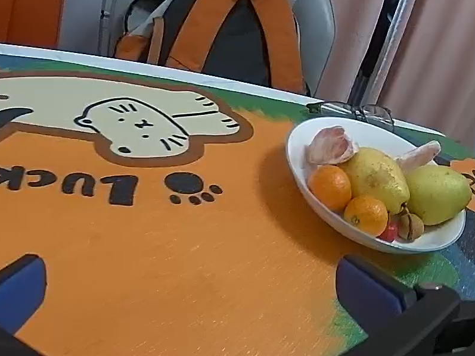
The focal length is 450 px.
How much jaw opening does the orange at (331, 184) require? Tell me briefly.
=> 4.2 centimetres
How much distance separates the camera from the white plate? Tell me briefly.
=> Around 49.5 centimetres.
